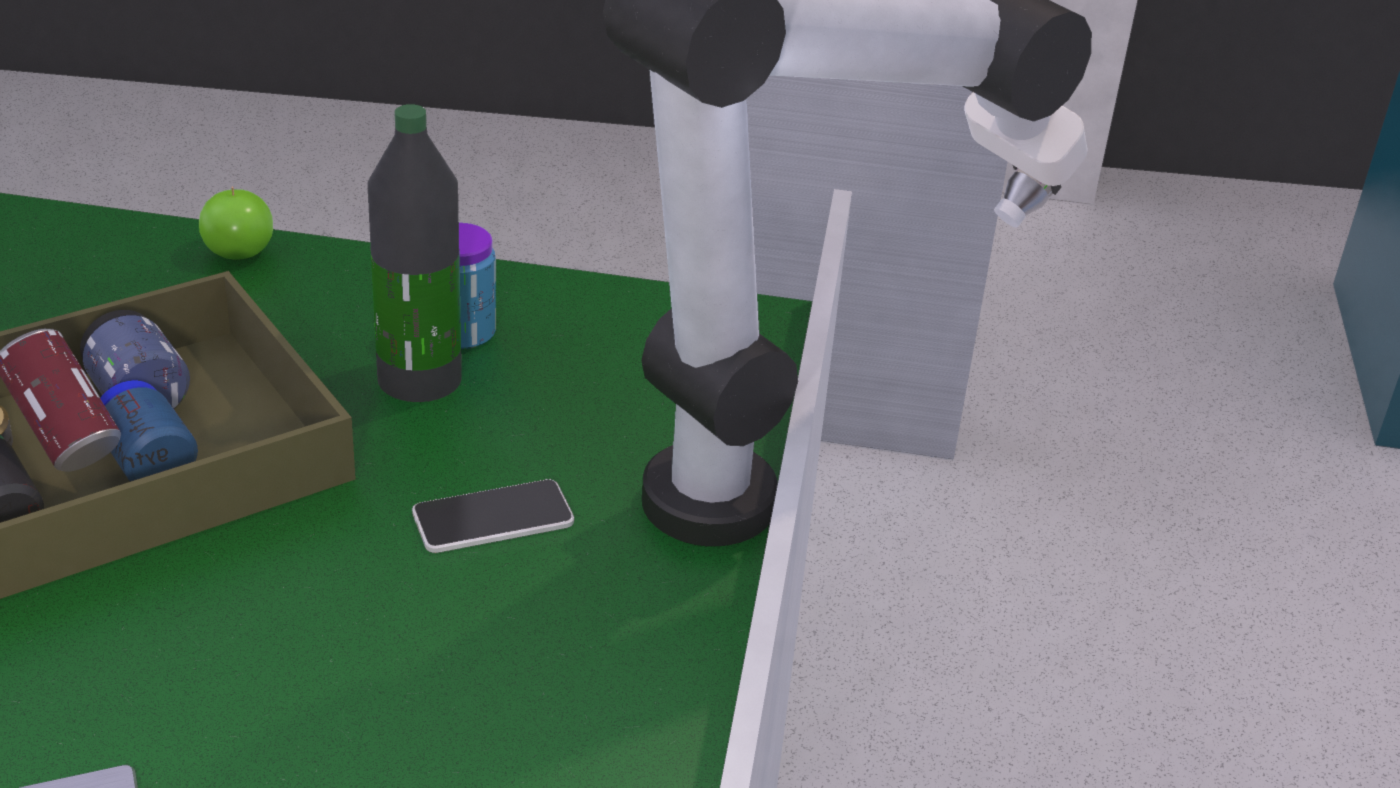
[request] What is the Euclidean distance between the phone at column 492, row 515 and the point at column 1206, row 32? In cm, please.
[reply] 273 cm.
[request] Check whether the distance from the camera to the can at column 57, row 400 is below 70 cm.
[reply] Nope.
[request] How far is the jar at column 147, row 431 from where the picture was taken? In cm, please.
[reply] 168 cm.
[request] Find the difference in distance from the camera, the point at column 1053, row 476 versus the point at column 758, row 430. In cm, please.
[reply] 152 cm.
[request] Depth estimate for the phone at column 492, row 515, please. In cm, please.
[reply] 171 cm.
[request] Find out if the bottle at column 415, row 264 is farther than 400 cm from the camera
[reply] Nope.
